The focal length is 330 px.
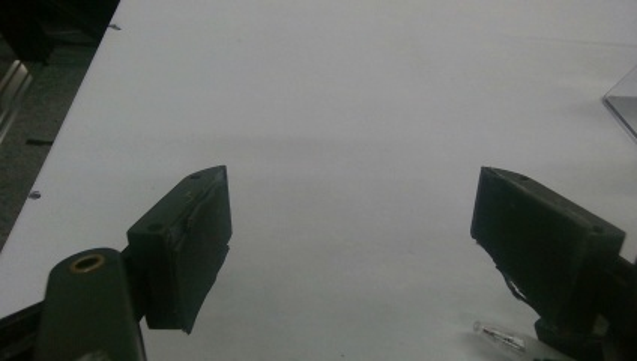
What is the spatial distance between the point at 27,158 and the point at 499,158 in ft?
3.516

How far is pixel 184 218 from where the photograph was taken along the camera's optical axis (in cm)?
6.8

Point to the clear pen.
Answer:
(499, 336)

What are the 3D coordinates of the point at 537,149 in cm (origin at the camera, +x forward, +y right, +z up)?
(19.2, 13.0, 1.8)

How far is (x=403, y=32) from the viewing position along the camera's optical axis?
249 mm

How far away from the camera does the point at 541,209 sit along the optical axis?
0.256 ft

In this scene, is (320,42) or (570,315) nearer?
(570,315)

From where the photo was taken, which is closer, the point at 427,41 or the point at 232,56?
the point at 232,56

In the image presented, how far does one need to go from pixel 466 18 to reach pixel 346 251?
245 mm

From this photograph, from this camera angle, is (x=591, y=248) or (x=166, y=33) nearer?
(x=591, y=248)

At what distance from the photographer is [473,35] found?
26.1 cm

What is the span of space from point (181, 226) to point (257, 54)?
168mm

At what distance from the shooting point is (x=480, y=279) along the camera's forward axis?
0.456ft

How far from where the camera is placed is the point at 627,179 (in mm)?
187

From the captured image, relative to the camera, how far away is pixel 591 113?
0.726ft

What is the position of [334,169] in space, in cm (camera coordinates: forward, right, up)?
(16.3, 0.8, 0.6)

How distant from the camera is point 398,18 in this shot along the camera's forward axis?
0.260 m

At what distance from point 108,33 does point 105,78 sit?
4.3cm
